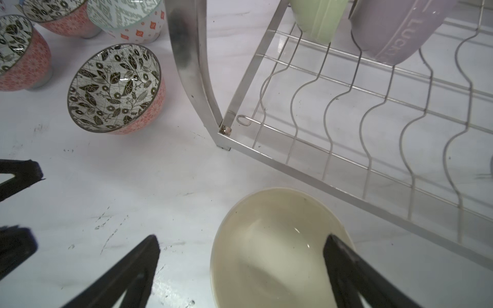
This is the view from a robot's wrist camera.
<question>What's the depth to the lavender bowl located at (395, 28)?</question>
<answer>6.1 inches</answer>
<question>which direction should the robot hand go, and how much, to face the lavender bowl located at (395, 28) straight on</question>
<answer>5.6 inches to the right and 4.2 inches up</answer>
<question>TCP to the cream bowl located at (272, 248), side/vertical/depth components?</question>
<answer>1.5 inches to the right, 3.7 inches down and 2.4 inches forward</answer>
<question>Distance from the end of the fingers to the pale green bowl located at (317, 18), please.</question>
<answer>8.2 inches</answer>
